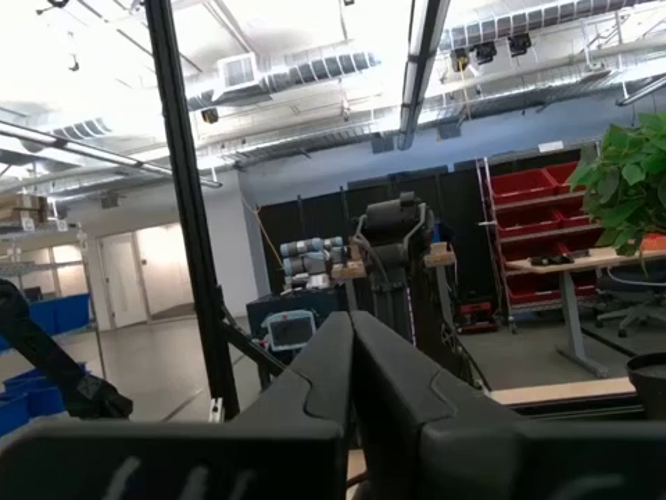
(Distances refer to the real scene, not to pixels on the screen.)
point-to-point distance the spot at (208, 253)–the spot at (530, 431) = 0.73 m
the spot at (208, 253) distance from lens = 0.74 m
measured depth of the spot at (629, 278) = 3.31 m
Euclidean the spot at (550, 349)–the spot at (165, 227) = 3.92 m
